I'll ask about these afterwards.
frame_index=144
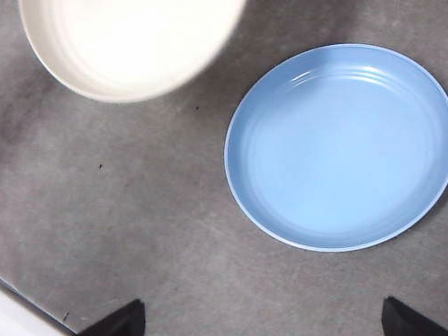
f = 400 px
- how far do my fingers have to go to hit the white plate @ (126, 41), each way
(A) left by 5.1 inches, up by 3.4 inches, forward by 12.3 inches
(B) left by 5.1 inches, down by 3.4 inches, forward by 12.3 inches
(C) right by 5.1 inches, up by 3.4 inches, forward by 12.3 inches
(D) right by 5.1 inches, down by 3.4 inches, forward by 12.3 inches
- (A) left by 5.1 inches, up by 3.4 inches, forward by 12.3 inches
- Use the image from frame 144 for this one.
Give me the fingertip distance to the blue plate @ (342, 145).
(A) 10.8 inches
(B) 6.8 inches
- (A) 10.8 inches
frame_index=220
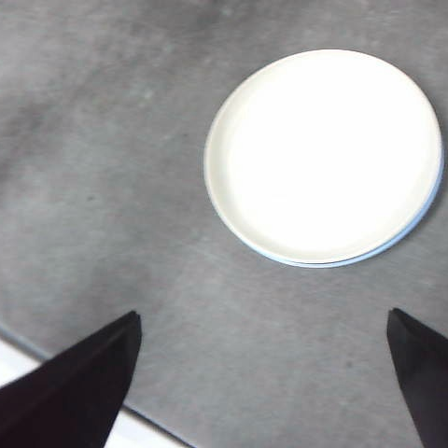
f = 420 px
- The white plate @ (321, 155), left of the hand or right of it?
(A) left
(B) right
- (B) right
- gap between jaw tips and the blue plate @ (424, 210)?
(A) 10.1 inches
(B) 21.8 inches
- (A) 10.1 inches
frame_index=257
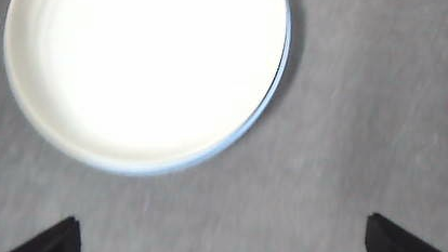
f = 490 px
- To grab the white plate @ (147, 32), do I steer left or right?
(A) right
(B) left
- (B) left
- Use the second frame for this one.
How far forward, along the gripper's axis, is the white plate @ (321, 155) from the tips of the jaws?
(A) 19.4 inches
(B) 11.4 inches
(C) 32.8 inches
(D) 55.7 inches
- (B) 11.4 inches
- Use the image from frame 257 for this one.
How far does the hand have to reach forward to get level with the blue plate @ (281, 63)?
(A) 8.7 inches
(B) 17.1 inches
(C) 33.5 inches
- (A) 8.7 inches
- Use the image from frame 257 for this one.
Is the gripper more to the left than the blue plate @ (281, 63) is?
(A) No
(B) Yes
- (B) Yes
